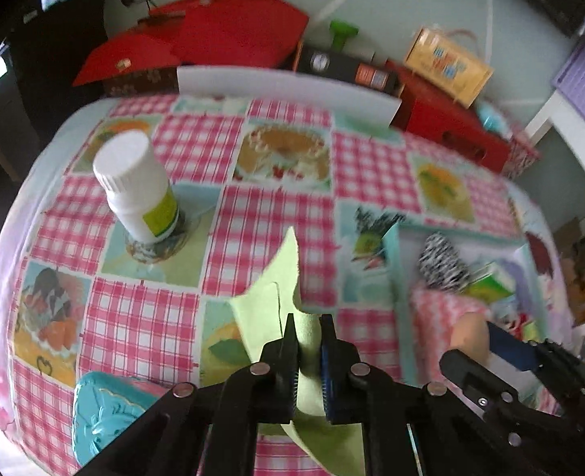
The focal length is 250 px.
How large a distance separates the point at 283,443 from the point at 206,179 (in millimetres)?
274

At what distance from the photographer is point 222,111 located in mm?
317

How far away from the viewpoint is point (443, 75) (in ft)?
1.377

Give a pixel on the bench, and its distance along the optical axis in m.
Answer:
(270,221), 0.251 m

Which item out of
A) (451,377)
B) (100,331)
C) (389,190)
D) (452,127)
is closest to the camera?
(451,377)

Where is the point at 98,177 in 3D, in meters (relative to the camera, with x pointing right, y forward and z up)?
(-0.140, 0.134, 0.046)

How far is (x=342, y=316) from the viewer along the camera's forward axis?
214 mm

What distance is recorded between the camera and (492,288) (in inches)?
7.59

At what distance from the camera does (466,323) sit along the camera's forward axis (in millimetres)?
118

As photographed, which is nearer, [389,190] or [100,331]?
[100,331]

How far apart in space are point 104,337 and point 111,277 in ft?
0.195

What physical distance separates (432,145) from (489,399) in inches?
16.46

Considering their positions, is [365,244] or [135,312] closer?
[135,312]

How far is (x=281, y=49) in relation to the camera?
1.051 ft

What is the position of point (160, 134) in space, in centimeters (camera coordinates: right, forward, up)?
(-18.0, 28.4, 14.3)

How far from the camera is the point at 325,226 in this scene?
258mm

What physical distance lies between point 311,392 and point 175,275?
0.533 feet

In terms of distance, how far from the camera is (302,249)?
0.240 m

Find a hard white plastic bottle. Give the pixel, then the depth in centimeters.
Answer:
(136, 191), 15.6 centimeters
